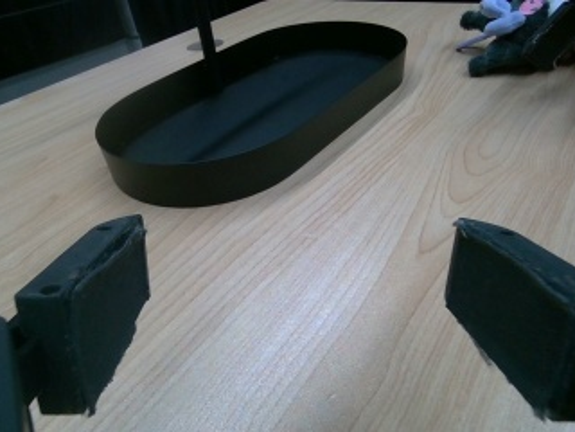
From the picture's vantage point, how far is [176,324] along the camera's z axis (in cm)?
16.8

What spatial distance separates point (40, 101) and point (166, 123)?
0.612 feet

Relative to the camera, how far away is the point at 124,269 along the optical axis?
0.264 ft

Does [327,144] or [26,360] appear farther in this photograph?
[327,144]

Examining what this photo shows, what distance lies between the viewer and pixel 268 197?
0.236 meters

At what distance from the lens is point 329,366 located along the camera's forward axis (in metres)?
0.150

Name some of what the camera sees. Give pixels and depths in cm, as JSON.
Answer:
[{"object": "plush toy", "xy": [507, 35], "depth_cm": 33.7}]

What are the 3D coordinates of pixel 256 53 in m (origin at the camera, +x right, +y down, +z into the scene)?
(-0.034, -0.170, 0.406)

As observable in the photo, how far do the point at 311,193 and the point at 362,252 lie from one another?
0.056 meters

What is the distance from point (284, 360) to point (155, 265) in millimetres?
87

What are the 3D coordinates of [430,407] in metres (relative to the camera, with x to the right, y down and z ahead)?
(0.048, 0.065, 0.136)

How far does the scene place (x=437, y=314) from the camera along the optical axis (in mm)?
165

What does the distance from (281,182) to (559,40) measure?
234mm

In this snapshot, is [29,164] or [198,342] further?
[29,164]

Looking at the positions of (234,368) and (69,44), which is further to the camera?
(69,44)

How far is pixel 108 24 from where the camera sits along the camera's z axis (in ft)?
4.750

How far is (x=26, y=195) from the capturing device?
0.850 feet

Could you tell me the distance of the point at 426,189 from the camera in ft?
0.754
